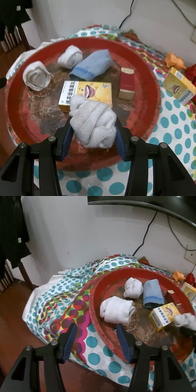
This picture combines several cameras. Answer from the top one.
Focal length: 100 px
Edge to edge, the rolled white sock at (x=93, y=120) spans 4.6 cm.
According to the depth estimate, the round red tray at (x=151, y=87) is 18.6 cm from the camera.
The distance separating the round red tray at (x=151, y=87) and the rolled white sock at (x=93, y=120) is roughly 15.5 cm.
